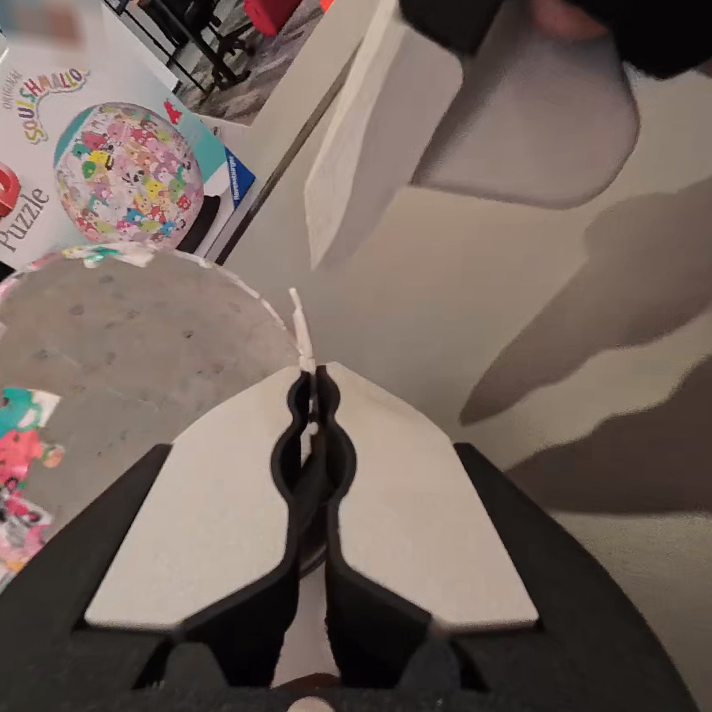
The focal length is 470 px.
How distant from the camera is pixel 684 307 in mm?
147

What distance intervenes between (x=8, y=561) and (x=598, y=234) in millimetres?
215

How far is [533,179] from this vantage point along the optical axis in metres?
0.106

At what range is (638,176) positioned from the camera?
0.598 feet

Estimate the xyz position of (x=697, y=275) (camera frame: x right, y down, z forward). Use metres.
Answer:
(0.099, -0.022, 0.150)

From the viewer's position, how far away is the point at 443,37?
81 millimetres

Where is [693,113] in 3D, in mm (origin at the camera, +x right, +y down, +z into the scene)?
(115, -82, 182)

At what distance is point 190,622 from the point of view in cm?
5.8

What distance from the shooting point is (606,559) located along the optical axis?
0.122 meters

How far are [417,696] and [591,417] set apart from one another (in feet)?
0.383

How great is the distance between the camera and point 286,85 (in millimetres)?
543

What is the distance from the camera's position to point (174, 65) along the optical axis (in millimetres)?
4934

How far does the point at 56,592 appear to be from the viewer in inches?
2.36

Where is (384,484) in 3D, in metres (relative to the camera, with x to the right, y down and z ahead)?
(0.005, 0.024, 0.084)
